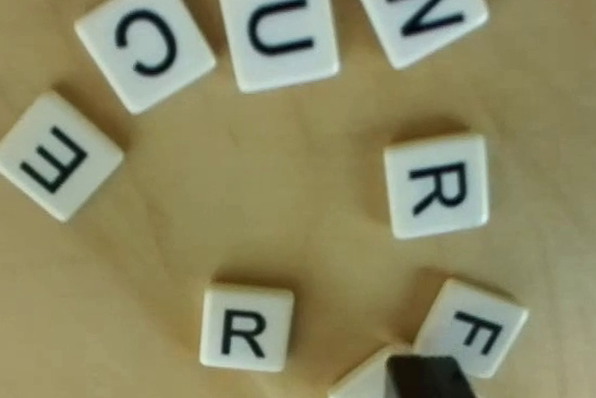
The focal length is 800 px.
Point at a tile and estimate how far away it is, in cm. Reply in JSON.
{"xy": [140, 35], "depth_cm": 14.1}
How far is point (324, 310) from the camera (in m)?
0.17
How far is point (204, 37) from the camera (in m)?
0.14
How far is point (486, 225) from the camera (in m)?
0.16
